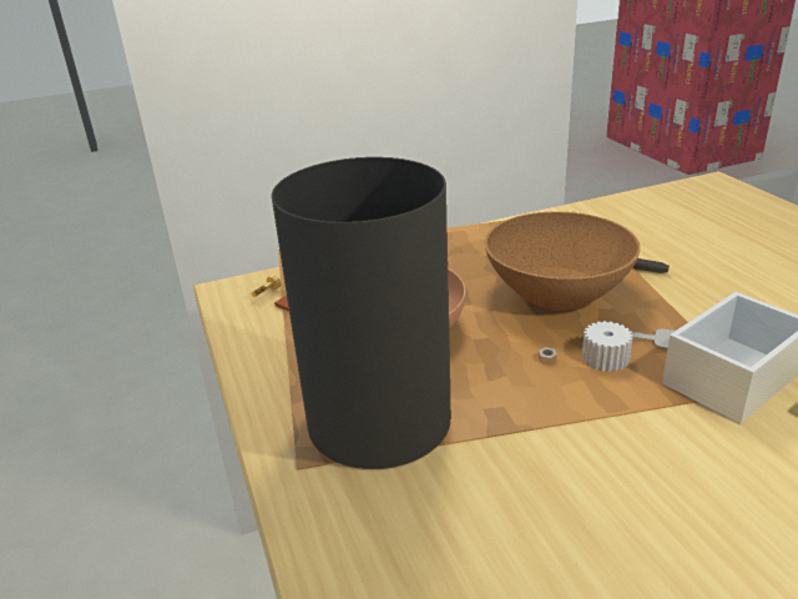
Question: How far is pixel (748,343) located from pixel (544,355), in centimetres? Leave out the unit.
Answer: 15.9

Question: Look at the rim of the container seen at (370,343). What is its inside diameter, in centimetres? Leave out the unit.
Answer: 10.1

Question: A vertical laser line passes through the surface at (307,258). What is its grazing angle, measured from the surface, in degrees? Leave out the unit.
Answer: 0

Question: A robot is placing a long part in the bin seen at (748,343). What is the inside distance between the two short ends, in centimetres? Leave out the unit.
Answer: 8.0

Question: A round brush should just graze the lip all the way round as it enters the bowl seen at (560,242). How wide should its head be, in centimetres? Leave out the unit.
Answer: 12.8

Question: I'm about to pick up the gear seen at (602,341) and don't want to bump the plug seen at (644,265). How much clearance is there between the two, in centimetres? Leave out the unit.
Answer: 13.3

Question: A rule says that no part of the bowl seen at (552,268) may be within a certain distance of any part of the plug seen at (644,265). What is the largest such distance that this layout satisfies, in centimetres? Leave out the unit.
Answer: 3.3

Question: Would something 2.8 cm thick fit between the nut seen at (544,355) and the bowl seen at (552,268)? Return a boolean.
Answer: true

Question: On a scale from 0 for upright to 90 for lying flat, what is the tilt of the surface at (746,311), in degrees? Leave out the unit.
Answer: 0

